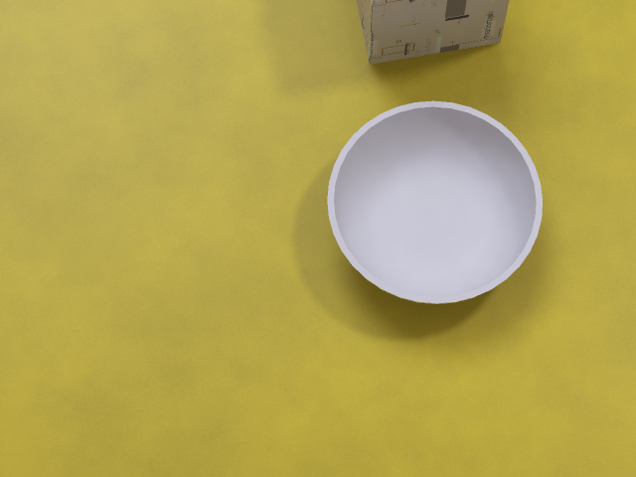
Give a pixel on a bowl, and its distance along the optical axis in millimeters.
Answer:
(434, 202), 896 millimeters

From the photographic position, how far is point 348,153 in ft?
2.883

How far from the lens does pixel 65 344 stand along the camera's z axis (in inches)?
34.55

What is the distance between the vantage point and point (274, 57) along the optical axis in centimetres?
92.5

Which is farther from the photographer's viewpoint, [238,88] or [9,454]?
[238,88]

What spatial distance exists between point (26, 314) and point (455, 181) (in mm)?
211

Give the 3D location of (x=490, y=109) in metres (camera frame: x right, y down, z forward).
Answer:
(0.083, -0.062, 0.915)

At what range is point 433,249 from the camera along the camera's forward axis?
888 millimetres

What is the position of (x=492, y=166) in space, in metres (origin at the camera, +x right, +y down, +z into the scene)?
(0.082, -0.034, 0.894)

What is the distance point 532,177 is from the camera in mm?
874

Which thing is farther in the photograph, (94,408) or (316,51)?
(316,51)

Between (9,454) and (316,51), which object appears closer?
(9,454)

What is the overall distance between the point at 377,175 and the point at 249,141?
2.54 inches

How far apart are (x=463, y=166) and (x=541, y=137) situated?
4.2 centimetres

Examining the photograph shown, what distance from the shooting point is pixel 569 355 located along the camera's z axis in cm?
87.6

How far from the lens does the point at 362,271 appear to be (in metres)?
0.859

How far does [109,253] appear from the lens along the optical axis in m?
0.892

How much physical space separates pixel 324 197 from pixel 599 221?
0.131 m
